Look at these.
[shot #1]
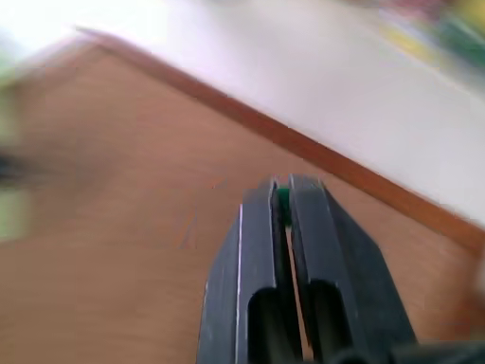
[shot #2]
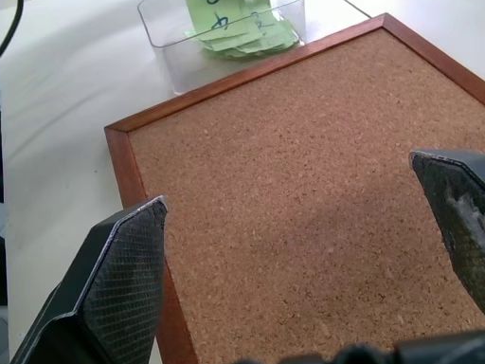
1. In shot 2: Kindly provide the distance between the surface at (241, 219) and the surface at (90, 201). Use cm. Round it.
13 cm.
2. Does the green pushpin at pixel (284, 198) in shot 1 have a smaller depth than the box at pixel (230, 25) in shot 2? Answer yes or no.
Yes.
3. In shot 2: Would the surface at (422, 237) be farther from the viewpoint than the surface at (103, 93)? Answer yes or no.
No.
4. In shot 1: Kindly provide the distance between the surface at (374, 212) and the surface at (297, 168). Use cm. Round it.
6 cm.
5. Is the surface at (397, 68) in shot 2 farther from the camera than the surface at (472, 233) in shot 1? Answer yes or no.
Yes.
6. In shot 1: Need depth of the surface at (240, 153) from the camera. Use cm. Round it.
28 cm.
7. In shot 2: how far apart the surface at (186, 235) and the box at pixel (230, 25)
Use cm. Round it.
22 cm.
